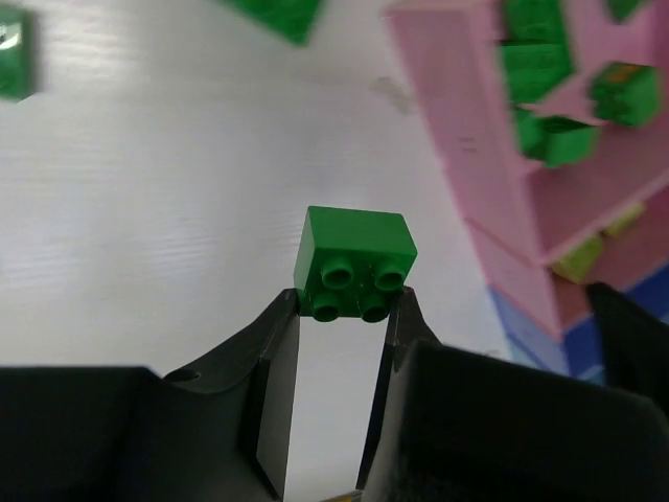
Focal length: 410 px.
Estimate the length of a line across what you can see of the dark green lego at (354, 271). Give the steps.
Real span ≈ 3.6 cm
Edge pixels: (350, 317), (360, 210)
Apparent span = √((360 − 350)² + (317 − 210)²) = 107 px
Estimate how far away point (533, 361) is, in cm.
35.1
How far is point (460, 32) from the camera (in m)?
0.166
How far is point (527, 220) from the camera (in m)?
0.211
